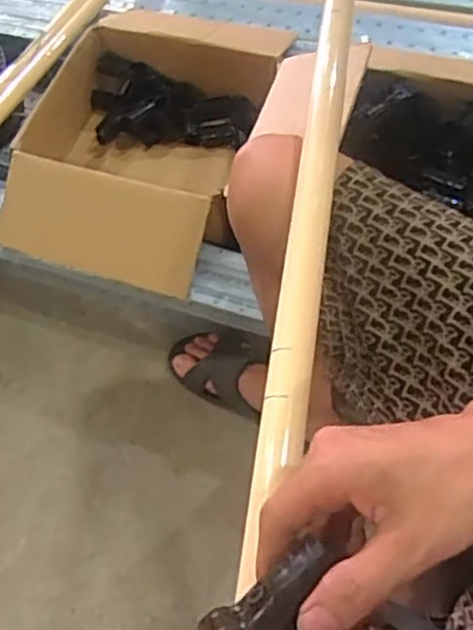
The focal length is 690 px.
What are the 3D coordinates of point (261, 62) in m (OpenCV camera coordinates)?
(0.036, -0.385, 1.011)

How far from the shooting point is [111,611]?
0.879m

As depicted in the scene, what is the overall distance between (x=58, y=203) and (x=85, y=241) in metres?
0.063

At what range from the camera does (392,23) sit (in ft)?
3.852

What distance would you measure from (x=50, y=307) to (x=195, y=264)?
28.3 cm

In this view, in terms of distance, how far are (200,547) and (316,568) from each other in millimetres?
578

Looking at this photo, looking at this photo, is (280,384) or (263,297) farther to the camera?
(263,297)

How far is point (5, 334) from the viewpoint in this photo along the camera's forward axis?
3.369 ft

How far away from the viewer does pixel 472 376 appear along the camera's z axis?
485 millimetres

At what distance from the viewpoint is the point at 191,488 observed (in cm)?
92.8

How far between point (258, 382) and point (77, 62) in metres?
0.560

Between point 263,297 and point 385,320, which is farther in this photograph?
point 263,297

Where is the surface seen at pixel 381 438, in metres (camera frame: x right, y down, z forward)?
(0.069, 0.058, 0.357)

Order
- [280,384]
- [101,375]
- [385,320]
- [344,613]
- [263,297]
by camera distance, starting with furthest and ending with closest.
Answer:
[101,375] > [263,297] > [385,320] > [280,384] > [344,613]

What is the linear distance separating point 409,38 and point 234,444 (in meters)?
0.748

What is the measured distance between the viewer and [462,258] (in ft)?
1.645

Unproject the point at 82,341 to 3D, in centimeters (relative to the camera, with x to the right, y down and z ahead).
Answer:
(-23.6, 3.5, 103.3)

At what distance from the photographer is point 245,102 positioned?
106.4 cm

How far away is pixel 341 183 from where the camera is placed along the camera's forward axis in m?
0.529

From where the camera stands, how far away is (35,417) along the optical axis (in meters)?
0.981

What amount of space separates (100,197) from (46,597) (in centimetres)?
50.6

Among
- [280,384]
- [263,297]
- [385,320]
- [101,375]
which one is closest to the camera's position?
[280,384]

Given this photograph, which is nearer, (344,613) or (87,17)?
(344,613)
